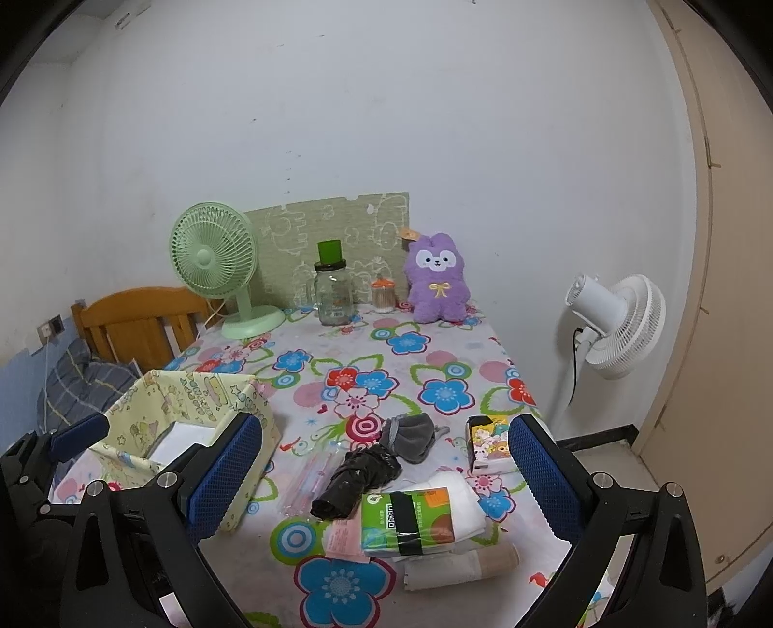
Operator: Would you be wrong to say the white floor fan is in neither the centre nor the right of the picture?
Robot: yes
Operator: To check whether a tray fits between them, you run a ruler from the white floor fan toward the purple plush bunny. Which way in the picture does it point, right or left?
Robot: left
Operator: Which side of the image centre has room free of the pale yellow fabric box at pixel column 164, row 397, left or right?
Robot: right
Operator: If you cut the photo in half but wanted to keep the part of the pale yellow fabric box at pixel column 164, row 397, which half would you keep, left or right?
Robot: left
